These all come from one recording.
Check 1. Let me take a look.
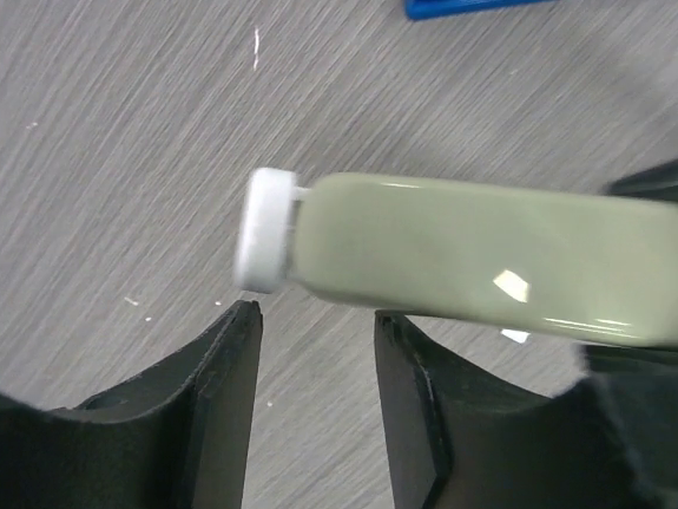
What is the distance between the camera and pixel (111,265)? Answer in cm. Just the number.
31.5
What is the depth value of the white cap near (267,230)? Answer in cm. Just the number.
9.9
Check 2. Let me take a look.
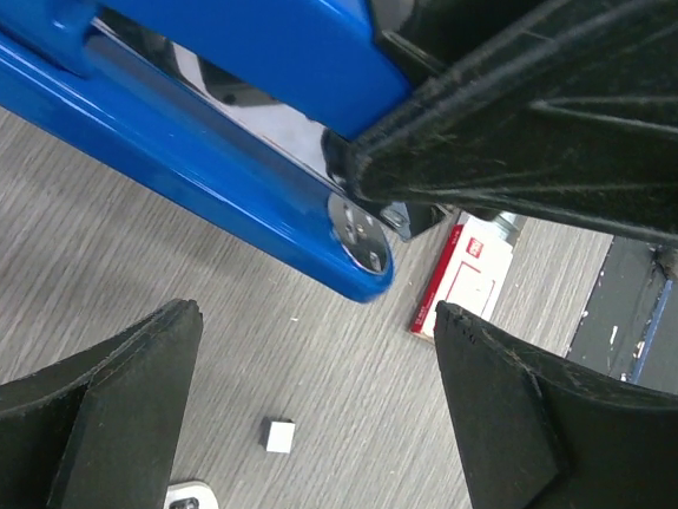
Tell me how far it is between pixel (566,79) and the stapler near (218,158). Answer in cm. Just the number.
6.8
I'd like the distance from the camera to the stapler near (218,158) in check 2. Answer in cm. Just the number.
10.0
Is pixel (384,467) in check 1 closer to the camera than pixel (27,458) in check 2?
No
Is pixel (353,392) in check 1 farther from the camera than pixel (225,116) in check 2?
Yes
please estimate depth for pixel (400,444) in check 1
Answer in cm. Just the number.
10.5
